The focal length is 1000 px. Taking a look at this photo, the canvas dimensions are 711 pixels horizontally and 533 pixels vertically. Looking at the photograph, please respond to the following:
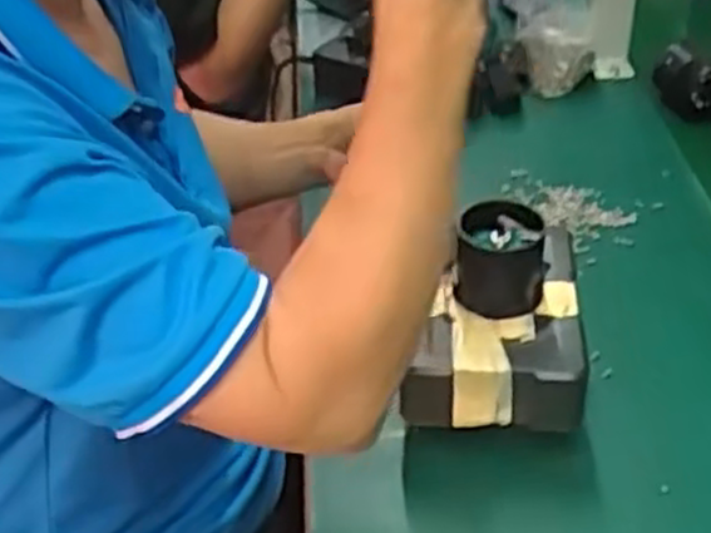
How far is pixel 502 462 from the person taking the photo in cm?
63.1

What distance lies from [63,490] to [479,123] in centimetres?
55.0

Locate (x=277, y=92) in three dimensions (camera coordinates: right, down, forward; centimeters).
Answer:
(-10.4, -23.1, 134.7)

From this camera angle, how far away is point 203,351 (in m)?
0.50

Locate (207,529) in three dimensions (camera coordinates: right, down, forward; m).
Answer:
(-0.109, 0.195, 0.724)

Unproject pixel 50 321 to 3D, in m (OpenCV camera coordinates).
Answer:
(-0.147, 0.027, 0.479)

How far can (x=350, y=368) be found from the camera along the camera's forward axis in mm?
501

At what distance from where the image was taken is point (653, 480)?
613mm

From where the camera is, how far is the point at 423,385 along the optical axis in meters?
0.61

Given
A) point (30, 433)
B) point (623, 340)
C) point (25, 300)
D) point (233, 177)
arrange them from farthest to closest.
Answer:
point (233, 177) → point (623, 340) → point (30, 433) → point (25, 300)

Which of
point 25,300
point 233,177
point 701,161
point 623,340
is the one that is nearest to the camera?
point 25,300

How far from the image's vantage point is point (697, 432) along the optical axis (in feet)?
2.12

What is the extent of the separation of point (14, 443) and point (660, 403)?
1.398ft

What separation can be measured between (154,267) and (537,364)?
240 mm

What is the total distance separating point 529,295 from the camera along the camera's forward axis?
0.62 meters

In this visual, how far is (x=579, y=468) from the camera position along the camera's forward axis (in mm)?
619

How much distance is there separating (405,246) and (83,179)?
15.8cm

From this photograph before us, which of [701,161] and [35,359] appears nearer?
[35,359]

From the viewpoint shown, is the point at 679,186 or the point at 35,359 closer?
the point at 35,359

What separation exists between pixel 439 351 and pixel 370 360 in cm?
12.5

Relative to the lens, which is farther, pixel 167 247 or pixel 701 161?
pixel 701 161

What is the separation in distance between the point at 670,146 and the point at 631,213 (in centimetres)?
12.6

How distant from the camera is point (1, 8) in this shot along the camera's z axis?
1.726 feet
